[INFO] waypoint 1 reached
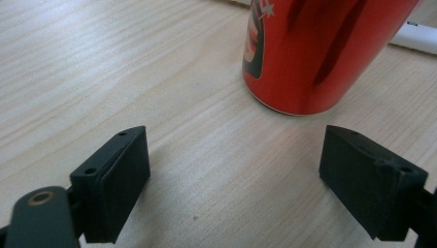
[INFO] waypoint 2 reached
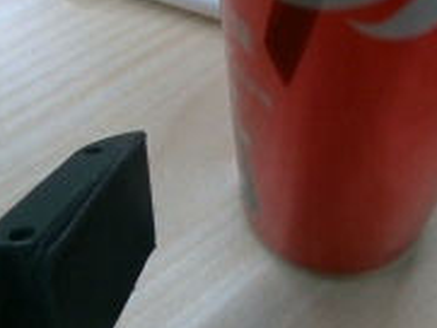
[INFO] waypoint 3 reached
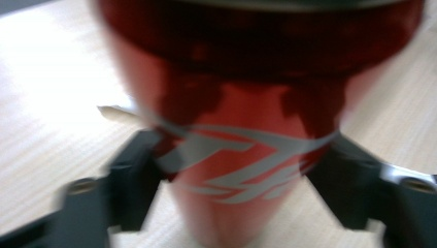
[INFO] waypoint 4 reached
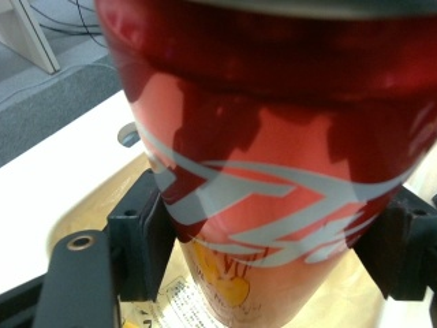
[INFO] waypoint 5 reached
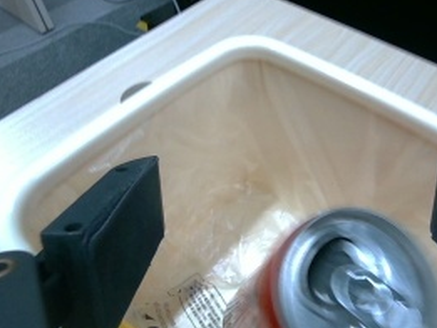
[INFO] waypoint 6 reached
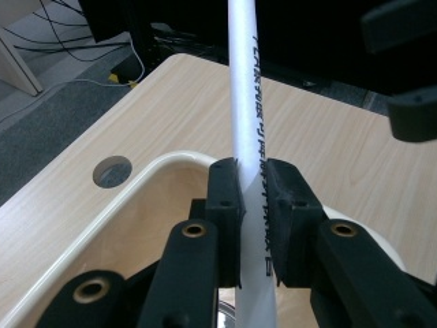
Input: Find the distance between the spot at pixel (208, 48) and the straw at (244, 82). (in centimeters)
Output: 157.1 centimetres
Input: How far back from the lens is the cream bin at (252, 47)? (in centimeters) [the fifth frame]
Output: 19.6 centimetres
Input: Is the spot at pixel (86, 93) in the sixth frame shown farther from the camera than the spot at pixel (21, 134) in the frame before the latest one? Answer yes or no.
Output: yes
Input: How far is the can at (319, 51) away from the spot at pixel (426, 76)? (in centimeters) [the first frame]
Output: 10.2 centimetres
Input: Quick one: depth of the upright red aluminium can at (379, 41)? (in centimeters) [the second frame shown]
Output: 7.7 centimetres
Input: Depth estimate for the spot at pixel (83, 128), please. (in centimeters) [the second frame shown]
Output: 18.0 centimetres
